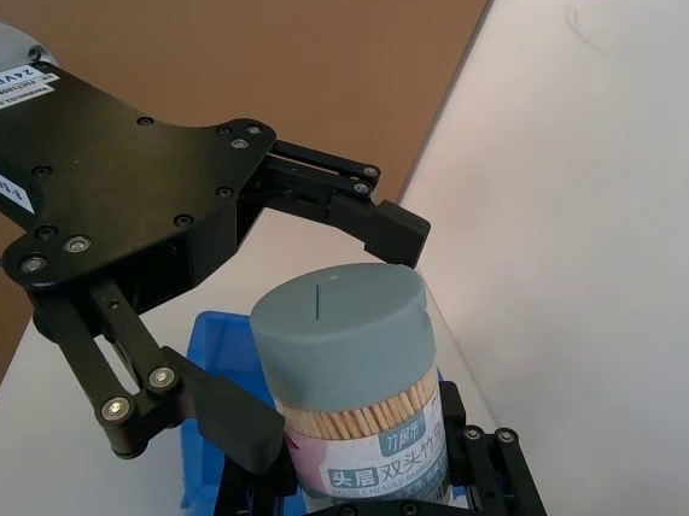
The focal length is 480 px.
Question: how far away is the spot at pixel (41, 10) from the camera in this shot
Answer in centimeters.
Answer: 56.0

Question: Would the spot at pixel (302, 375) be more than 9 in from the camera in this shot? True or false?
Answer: false

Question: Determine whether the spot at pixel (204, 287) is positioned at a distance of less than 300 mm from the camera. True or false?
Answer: false

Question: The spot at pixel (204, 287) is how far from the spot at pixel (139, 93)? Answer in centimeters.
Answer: 29.2

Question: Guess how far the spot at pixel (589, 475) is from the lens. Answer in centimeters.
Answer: 42.9

